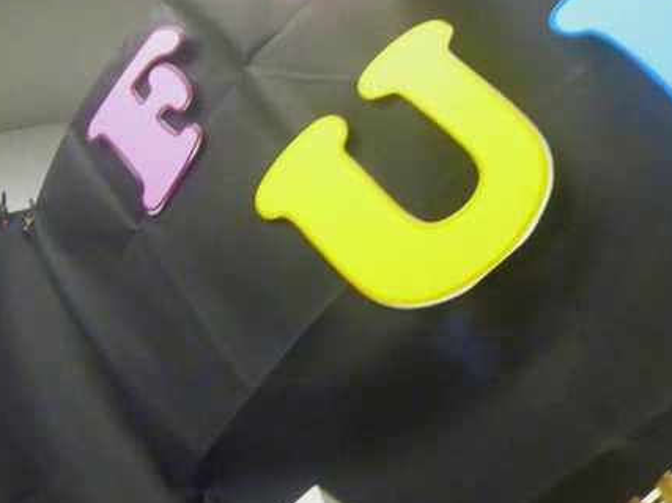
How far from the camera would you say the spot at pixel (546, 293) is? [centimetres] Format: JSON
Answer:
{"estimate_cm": 53.6}
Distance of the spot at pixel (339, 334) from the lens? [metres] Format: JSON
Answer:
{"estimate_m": 0.677}
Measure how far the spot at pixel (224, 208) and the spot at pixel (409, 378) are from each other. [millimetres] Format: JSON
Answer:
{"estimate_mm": 407}
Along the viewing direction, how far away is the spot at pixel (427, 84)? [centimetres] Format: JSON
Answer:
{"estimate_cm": 60.3}
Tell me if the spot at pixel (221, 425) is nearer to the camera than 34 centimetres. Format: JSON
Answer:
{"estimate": false}
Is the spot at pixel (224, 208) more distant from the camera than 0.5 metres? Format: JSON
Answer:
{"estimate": true}
